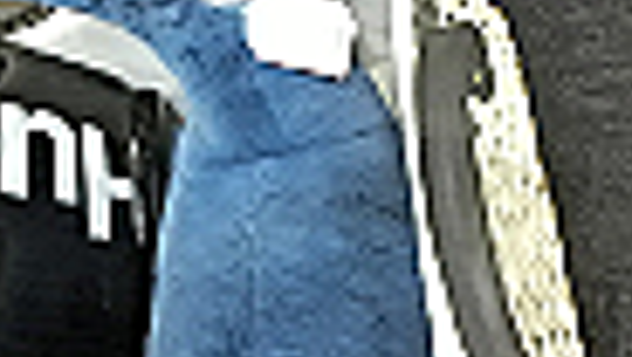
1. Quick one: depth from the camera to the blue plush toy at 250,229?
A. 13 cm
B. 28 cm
B
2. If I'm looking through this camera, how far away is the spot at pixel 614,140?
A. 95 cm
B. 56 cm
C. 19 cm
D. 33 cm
D
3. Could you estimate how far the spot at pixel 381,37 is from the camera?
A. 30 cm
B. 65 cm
A
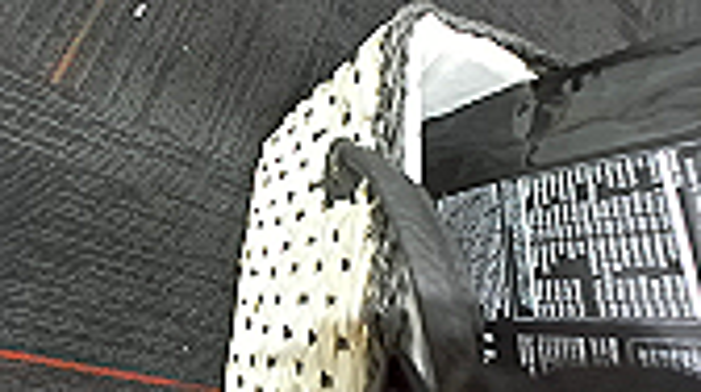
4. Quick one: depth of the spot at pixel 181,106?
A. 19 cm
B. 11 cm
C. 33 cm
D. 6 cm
C
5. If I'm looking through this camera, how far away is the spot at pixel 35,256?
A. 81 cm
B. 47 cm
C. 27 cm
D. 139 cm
C
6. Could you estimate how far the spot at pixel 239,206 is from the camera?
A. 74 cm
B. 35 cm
B
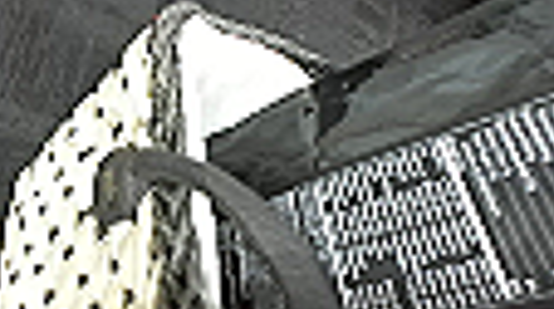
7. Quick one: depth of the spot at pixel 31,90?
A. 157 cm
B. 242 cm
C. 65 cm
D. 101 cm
C
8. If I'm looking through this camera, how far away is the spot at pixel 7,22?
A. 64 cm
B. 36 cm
A
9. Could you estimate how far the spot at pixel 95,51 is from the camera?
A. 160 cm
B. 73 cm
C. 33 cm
B
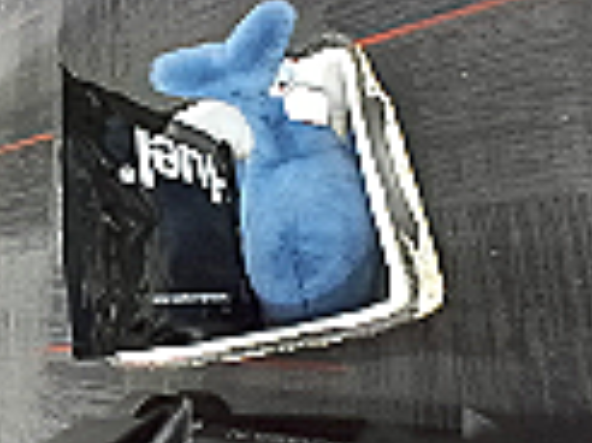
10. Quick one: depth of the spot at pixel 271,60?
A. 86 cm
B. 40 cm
B
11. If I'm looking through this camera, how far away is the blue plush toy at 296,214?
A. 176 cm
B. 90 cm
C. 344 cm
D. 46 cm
D
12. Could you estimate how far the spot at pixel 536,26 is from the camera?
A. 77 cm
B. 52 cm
B
